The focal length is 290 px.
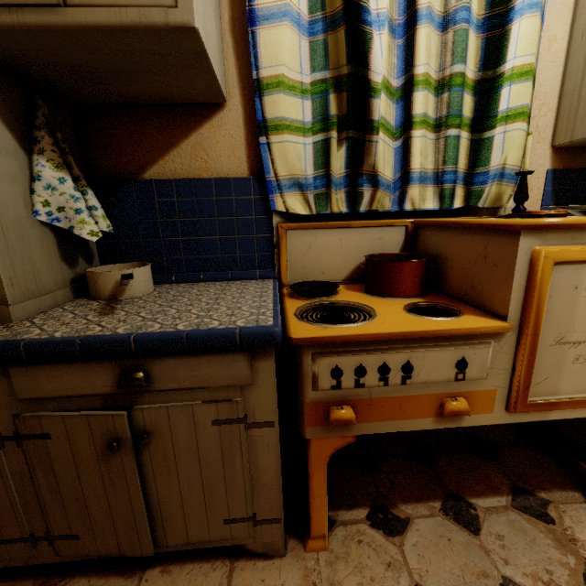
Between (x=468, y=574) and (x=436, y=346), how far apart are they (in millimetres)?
731

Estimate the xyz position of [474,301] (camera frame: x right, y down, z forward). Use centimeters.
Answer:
(60, 3, 96)

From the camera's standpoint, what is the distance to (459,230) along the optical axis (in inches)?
40.4

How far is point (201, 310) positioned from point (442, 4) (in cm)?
147

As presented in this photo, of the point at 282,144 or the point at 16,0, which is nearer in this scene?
the point at 16,0

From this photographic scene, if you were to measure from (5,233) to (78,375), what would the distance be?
490 millimetres

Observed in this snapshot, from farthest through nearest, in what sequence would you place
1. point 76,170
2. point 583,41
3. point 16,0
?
point 583,41 > point 76,170 > point 16,0

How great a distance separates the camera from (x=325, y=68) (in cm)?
118

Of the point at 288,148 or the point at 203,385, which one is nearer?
the point at 203,385

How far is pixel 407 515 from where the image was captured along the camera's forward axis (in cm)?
108

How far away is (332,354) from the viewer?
807 millimetres

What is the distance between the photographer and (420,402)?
878mm

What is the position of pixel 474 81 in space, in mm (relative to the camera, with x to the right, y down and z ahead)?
(754, -879, 1215)

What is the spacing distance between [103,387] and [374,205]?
1.16m

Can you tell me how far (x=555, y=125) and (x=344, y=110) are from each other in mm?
969

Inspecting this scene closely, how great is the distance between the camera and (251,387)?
0.81m

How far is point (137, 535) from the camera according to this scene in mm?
869

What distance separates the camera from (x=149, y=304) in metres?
1.00

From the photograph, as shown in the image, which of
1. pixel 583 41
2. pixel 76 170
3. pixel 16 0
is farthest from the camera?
pixel 583 41

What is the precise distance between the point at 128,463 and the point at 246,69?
145cm

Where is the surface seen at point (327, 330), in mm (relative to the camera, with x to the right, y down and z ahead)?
(95, 105, 813)

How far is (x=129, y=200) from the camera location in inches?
49.0

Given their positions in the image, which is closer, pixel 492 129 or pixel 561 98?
pixel 492 129
